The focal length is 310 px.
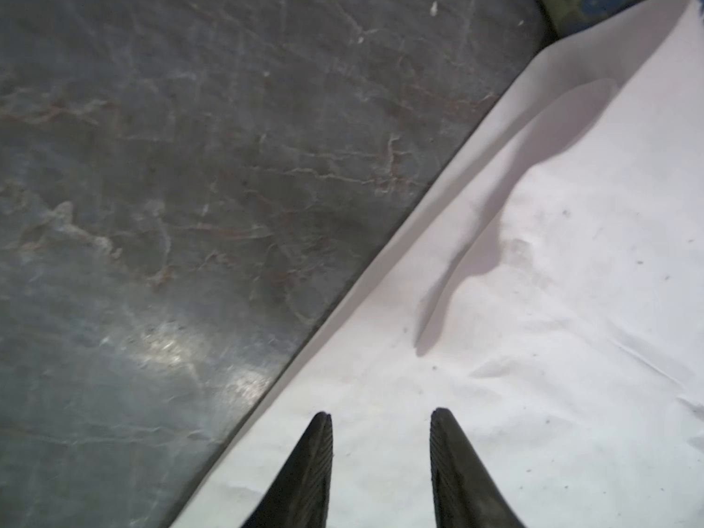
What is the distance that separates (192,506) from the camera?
0.134 meters

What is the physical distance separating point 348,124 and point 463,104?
5.0cm

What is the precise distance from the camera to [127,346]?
11.9 cm

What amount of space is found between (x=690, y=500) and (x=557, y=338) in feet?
0.651

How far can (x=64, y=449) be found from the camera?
12.1 cm

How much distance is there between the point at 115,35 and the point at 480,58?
0.420 ft

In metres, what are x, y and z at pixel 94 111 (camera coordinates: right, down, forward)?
(-0.079, -0.044, 0.105)

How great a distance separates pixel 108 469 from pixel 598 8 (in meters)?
0.234

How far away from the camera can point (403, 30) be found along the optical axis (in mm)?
117

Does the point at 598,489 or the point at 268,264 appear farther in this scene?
the point at 598,489

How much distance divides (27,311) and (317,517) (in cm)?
10.9

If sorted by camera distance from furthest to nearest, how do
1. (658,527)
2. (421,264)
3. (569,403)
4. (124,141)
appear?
(658,527)
(569,403)
(421,264)
(124,141)

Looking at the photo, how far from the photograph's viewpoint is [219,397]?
0.128 metres

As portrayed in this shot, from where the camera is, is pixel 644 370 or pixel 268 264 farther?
pixel 644 370

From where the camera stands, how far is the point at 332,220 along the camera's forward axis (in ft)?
0.409

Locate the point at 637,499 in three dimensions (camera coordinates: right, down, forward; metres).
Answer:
(0.187, 0.144, 0.191)

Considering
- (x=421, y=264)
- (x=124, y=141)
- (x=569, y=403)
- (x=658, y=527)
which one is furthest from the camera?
(x=658, y=527)

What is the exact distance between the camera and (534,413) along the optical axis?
0.156 m

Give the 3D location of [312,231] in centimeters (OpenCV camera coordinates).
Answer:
(-1.5, -1.2, 12.4)

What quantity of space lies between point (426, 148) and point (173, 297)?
109mm

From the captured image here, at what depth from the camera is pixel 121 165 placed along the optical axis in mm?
109

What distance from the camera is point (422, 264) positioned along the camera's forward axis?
0.442 ft

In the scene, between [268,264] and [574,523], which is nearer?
[268,264]
